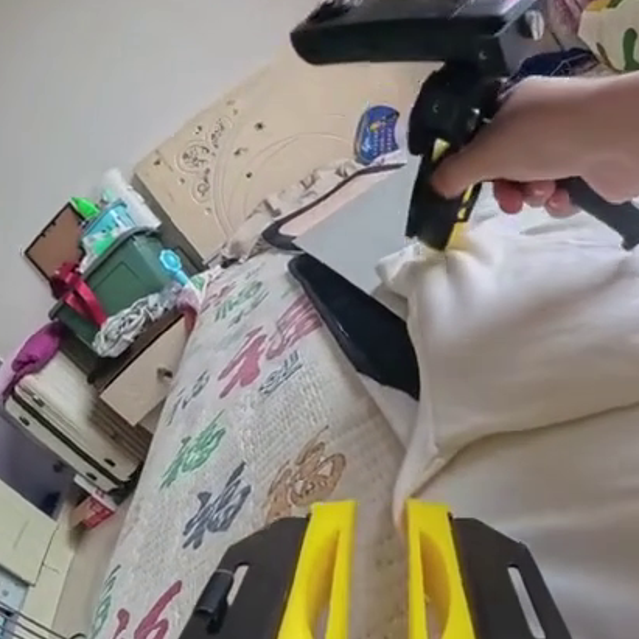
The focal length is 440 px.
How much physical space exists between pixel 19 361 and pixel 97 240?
702 millimetres

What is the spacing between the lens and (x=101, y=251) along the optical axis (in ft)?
6.589

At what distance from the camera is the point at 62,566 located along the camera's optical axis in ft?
6.614

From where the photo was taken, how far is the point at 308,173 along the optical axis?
226.4 centimetres

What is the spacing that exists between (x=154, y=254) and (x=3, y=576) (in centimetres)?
174.3

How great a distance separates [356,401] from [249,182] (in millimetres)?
2112

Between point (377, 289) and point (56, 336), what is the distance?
6.974ft

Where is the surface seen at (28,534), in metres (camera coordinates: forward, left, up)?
(1.973, 1.689, -1.013)

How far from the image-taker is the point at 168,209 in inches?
90.63

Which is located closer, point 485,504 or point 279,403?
point 485,504

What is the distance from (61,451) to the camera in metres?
2.126

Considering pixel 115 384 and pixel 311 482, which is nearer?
pixel 311 482

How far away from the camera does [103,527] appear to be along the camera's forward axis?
216.5 cm

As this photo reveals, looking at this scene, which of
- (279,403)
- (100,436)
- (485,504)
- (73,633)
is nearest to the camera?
(485,504)

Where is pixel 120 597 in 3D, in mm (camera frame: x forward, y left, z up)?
(354, 213, -256)

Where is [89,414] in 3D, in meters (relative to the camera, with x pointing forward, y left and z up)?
(2.114, 1.206, -0.402)

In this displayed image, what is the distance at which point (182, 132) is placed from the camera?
227.0cm

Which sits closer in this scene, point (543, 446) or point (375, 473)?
point (543, 446)

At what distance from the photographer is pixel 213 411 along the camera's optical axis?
0.622 m

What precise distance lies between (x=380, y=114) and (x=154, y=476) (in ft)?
6.875

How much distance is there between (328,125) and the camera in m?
2.249

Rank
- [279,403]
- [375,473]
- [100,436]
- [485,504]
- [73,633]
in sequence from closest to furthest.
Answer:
[485,504] → [375,473] → [279,403] → [73,633] → [100,436]

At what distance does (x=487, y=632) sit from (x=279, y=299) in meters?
0.863
